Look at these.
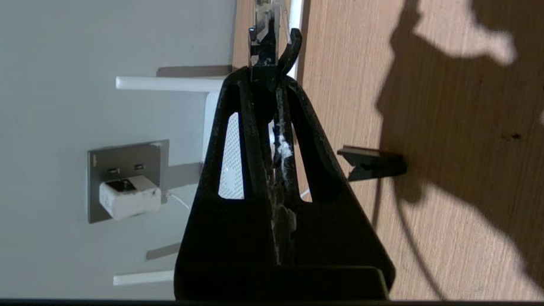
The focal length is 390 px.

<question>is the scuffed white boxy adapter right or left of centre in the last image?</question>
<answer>left</answer>
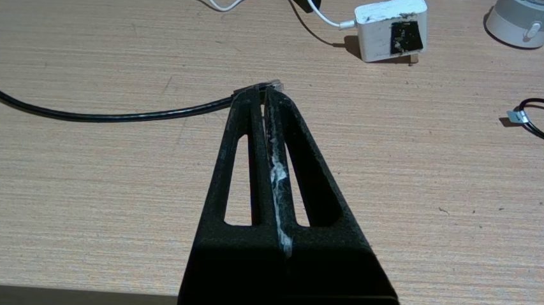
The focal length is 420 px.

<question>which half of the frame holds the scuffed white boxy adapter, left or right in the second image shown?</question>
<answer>right</answer>
